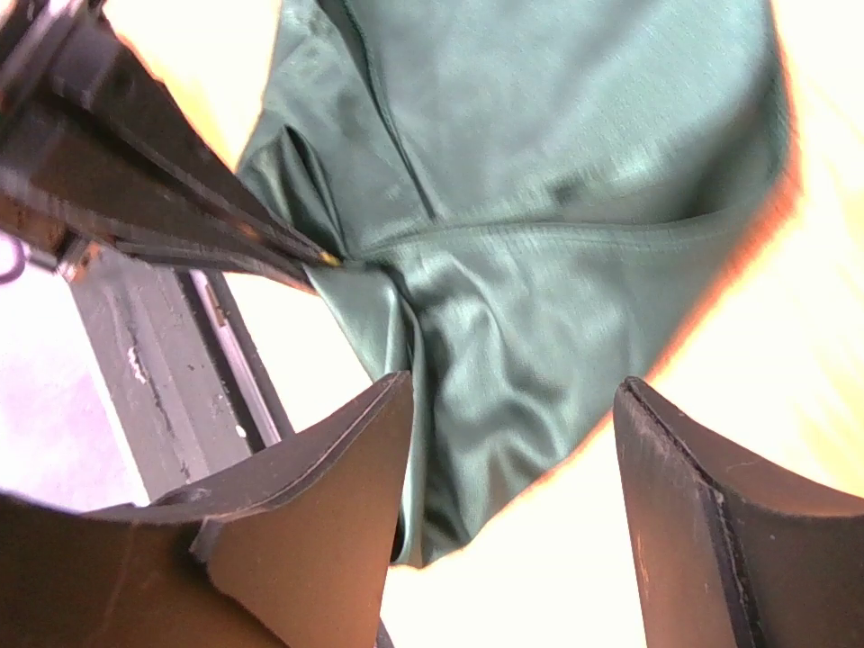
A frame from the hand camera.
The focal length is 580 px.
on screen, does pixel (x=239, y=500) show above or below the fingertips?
Below.
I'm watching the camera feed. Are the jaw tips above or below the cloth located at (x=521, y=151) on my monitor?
Below.
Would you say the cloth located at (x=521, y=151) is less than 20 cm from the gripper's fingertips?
Yes.
